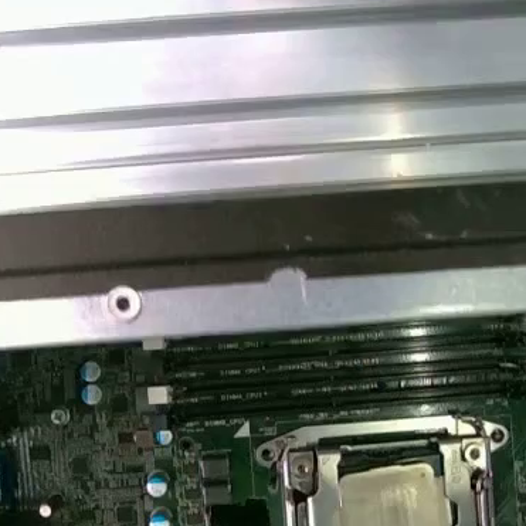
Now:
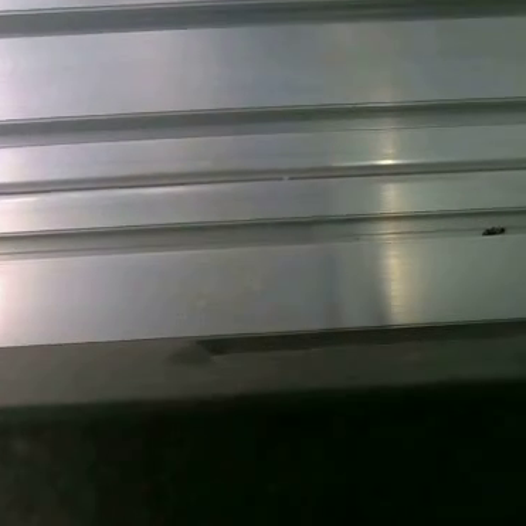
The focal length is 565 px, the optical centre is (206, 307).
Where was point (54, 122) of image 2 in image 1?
[242, 99]
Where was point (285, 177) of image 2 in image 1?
[416, 141]
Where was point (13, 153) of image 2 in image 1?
[209, 124]
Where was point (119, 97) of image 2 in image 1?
[292, 79]
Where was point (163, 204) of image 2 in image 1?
[324, 163]
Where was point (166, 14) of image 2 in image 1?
[326, 15]
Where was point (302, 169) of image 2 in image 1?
[429, 134]
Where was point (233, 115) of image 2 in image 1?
[378, 93]
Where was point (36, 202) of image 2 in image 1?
[226, 161]
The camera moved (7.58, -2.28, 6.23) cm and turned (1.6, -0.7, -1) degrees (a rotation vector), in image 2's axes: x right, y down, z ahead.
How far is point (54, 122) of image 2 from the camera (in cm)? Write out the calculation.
Same point in image 1: (242, 99)
Lens distortion: small
Corrected for the turn = (242, 99) rotated by (-1.6, 0.7, 1) degrees = (252, 117)
Shift in x = 252 - 54 = 198 px
Pixels from centre = 252 - 206 = 46 px
Depth = (focal length * move right - pixels from centre * move ahead) / shift = (565 * 7.58 - 46 * 6.23) / 198 = (4282.7 - 286.58) / 198 = 3996.12 / 198 = 20.2 cm
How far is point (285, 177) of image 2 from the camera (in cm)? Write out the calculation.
Same point in image 1: (416, 141)
Lens distortion: small
Corrected for the turn = (416, 141) rotated by (-1.6, 0.7, 1) degrees = (425, 161)
Shift in x = 425 - 285 = 140 px
Pixels from centre = 425 - 206 = 219 px
Depth = (focal length * move right - pixels from centre * move ahead) / shift = (565 * 7.58 - 219 * 6.23) / 140 = (4282.7 - 1364.37) / 140 = 2918.33 / 140 = 20.8 cm
